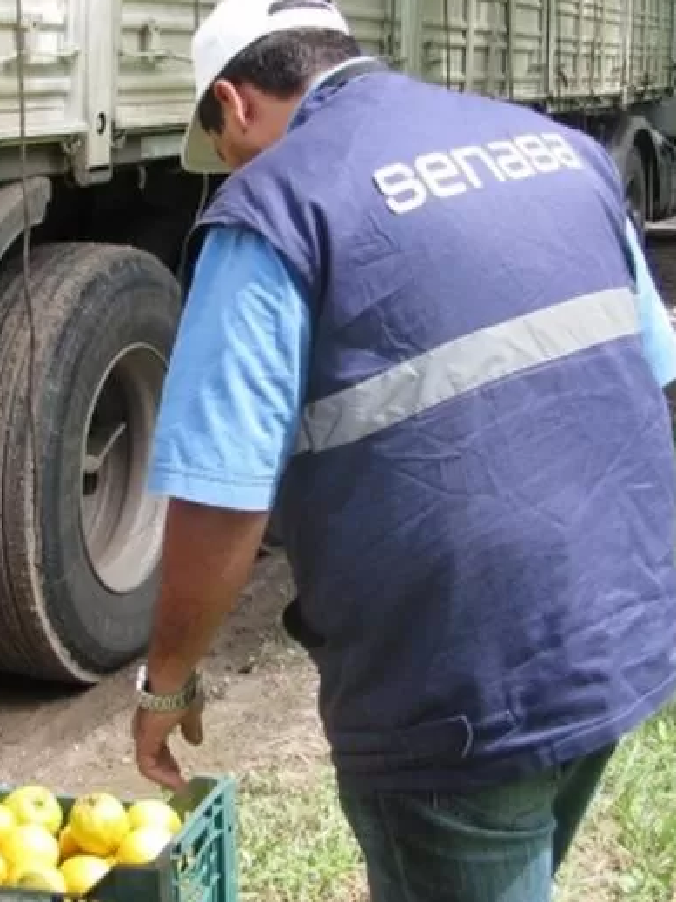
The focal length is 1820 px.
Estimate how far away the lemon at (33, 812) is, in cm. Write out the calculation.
Opposite edges: (3, 797), (64, 819)
Physical size ≈ 11.1 cm
Size in the image = √((64 − 3)² + (819 − 797)²) = 65 px
Depth = focal length × physical size ÷ size in the image = 1820 × 11.1 ÷ 65 = 310.8 cm
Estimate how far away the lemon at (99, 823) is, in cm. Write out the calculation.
Opposite edges: (100, 792), (100, 855)
Physical size ≈ 10.6 cm
Size in the image = 855 − 792 = 63 px
Depth = focal length × physical size ÷ size in the image = 1820 × 10.6 ÷ 63 = 306.2 cm
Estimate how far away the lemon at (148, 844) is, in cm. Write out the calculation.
Opposite edges: (116, 857), (173, 836)
Physical size ≈ 9.9 cm
Size in the image = √((173 − 116)² + (857 − 836)²) = 61 px
Depth = focal length × physical size ÷ size in the image = 1820 × 9.9 ÷ 61 = 295.4 cm
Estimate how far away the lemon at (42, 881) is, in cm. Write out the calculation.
Opposite edges: (12, 881), (67, 887)
Physical size ≈ 8.8 cm
Size in the image = √((67 − 12)² + (887 − 881)²) = 55 px
Depth = focal length × physical size ÷ size in the image = 1820 × 8.8 ÷ 55 = 291.2 cm
